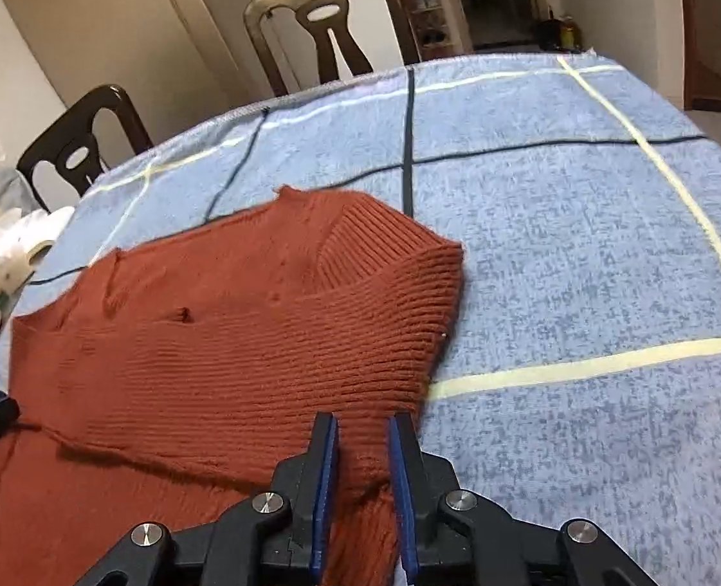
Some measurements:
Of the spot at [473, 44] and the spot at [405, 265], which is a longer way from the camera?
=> spot at [473, 44]
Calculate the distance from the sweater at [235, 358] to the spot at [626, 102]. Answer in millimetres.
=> 334
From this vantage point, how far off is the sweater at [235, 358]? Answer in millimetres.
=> 175
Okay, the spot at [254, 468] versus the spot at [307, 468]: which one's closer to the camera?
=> spot at [307, 468]
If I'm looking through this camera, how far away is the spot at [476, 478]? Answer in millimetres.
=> 114
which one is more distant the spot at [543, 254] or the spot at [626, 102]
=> spot at [626, 102]
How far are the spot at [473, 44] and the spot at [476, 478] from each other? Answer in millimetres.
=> 3454
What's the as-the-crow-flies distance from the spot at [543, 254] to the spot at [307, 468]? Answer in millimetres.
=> 137
